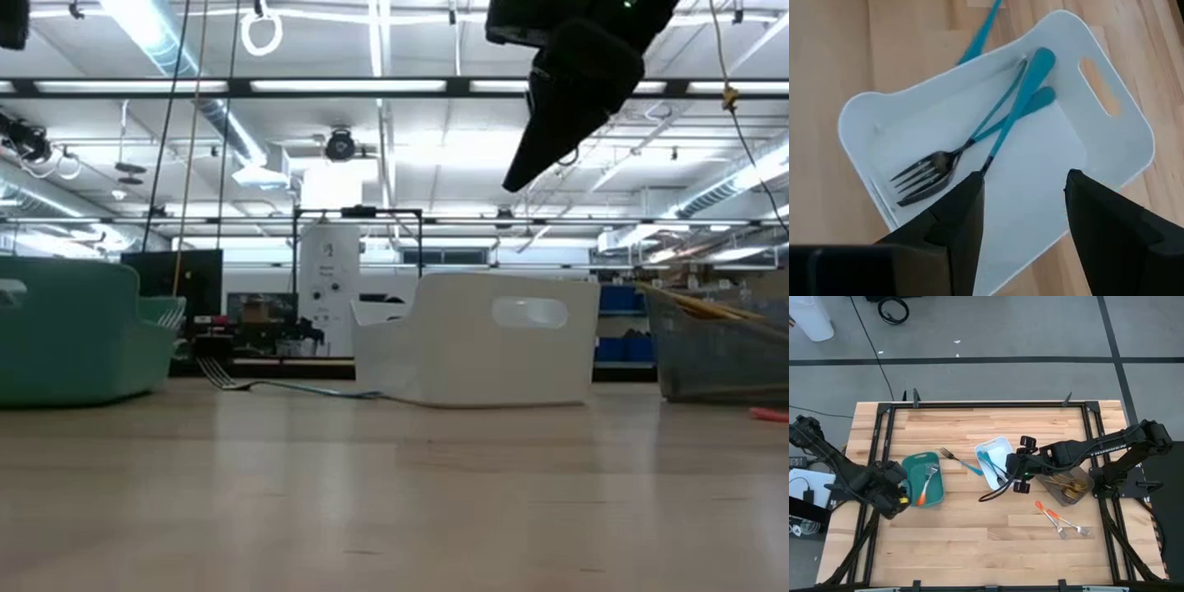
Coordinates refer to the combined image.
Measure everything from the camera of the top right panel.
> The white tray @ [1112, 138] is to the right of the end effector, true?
Yep.
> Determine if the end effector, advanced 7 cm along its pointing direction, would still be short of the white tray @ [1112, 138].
Yep.
